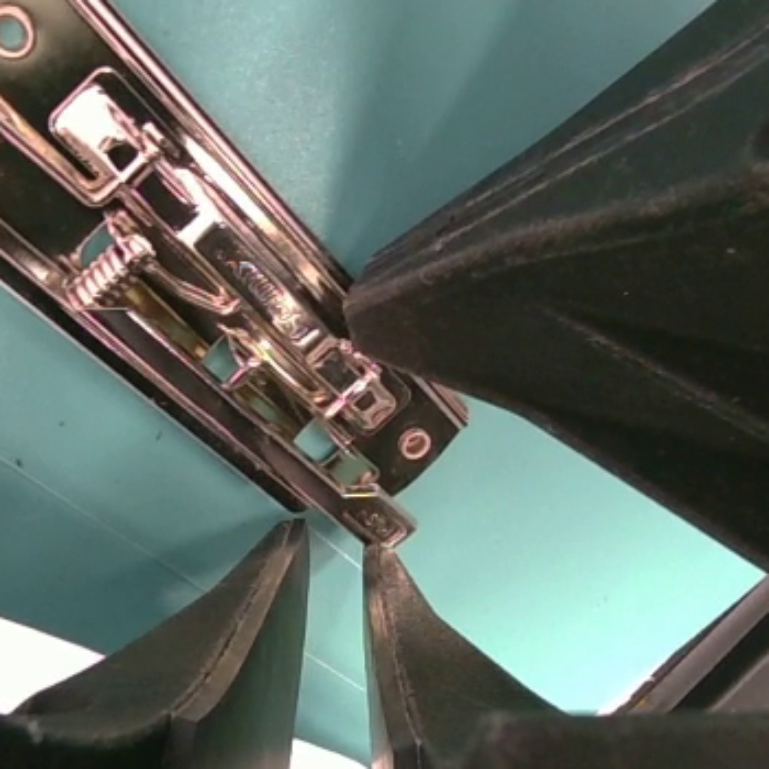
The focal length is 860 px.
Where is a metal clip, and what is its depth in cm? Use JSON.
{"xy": [38, 137], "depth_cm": 11.3}
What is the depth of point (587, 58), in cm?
13.2
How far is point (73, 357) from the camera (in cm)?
13.1
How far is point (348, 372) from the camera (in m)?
0.145
